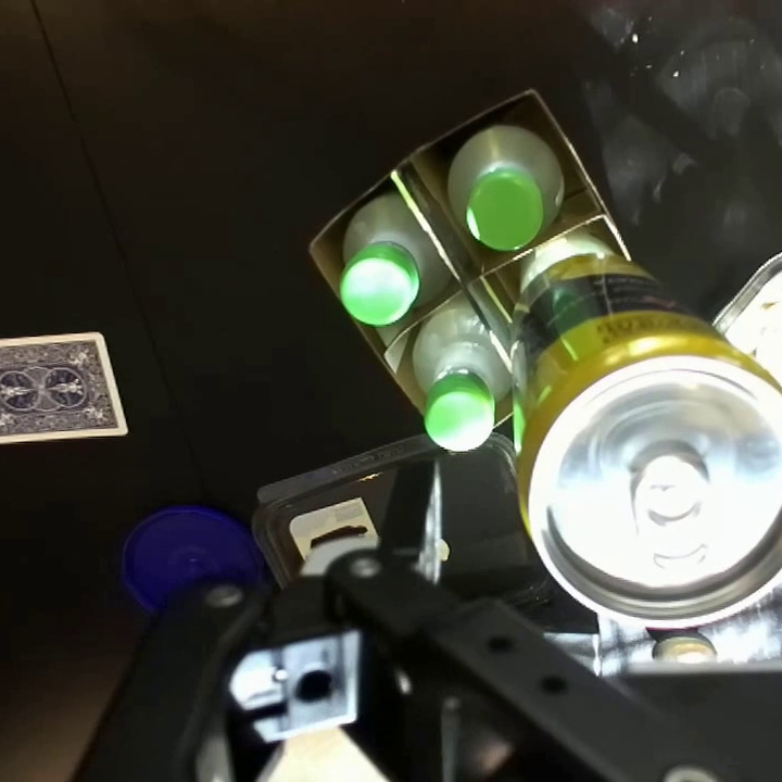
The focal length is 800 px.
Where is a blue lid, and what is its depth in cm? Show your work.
Location: (190, 546)
Opposite edges: (121, 571), (250, 534)
Size in pixels = sqrt((250 - 121)^2 + (571 - 534)^2) = 134 px
Actual size: about 9.0 cm
Distance = focal length * actual size / size in pixels = 800 * 9.0 / 134 = 53.7 cm
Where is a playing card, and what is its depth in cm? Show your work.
Location: (36, 378)
Opposite edges: (35, 337), (43, 439)
Size in pixels = sqrt((43 - 35)^2 + (439 - 337)^2) = 102 px
Actual size: about 6.4 cm
Distance = focal length * actual size / size in pixels = 800 * 6.4 / 102 = 50.2 cm
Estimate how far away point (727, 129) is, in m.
0.416
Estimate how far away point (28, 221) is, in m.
0.441
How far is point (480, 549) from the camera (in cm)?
50.6
